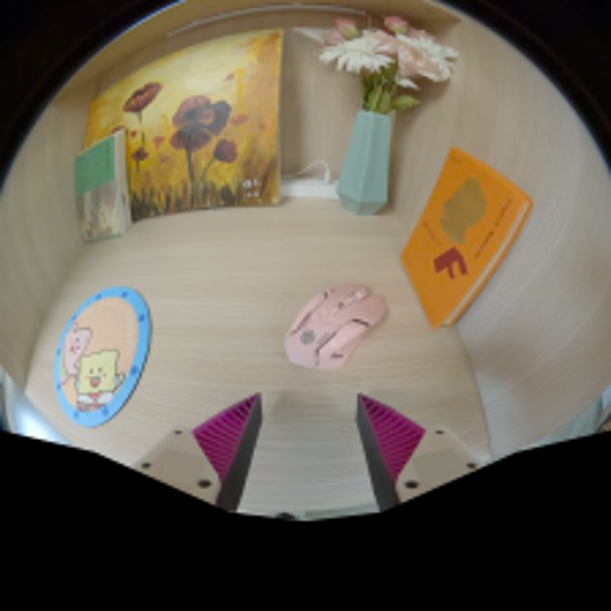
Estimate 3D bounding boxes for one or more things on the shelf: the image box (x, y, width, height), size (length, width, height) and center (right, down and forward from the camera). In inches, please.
1. pink computer mouse: [284, 284, 103, 87]; [4.2, 2.4, 1.6]; [1.2, 0.8, 9.3] in

